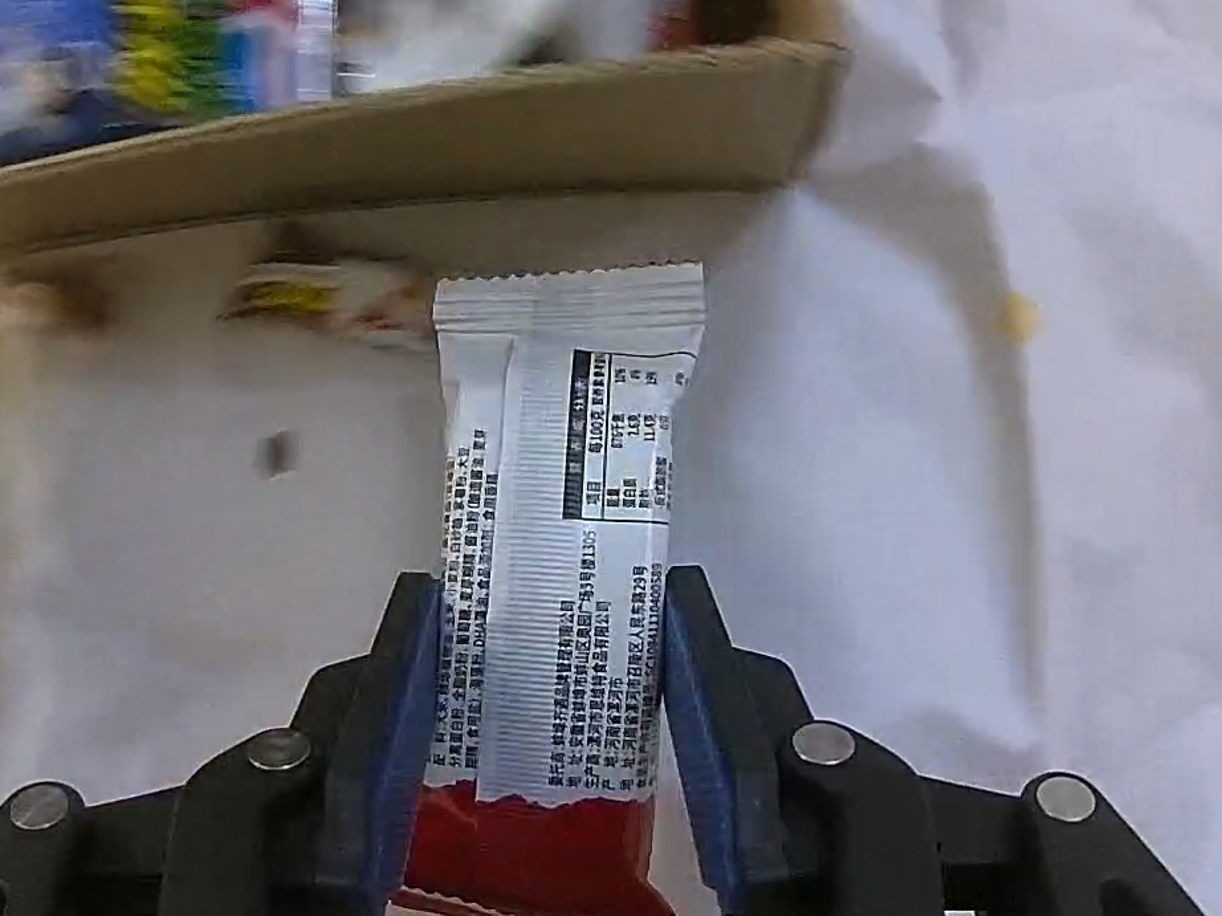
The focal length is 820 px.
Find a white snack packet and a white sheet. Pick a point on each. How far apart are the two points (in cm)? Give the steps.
White snack packet: at (565, 375), depth ~ 12.3 cm
White sheet: at (1161, 411), depth ~ 13.2 cm
Difference across the image ~ 12.2 cm
Depth difference = 13.2 - 12.3 = 0.9 cm
Straight-line distance = sqrt(difference across the image**2 + depth difference**2) = sqrt(12.2**2 + 0.9**2) = 12.2 cm
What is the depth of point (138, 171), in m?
0.144
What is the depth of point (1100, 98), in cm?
14.7
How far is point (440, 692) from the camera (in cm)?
10.9
